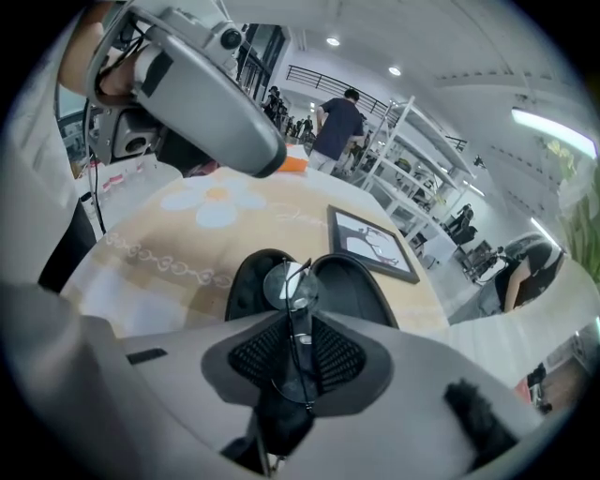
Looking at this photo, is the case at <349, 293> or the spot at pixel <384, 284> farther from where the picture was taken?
spot at pixel <384, 284>
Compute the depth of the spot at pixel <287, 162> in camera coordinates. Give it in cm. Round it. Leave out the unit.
40
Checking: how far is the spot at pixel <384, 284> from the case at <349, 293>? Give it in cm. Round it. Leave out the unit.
10
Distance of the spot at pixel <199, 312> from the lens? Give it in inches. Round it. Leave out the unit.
4
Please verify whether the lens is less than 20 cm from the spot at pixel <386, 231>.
no
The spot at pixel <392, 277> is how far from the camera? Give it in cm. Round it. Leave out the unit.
23
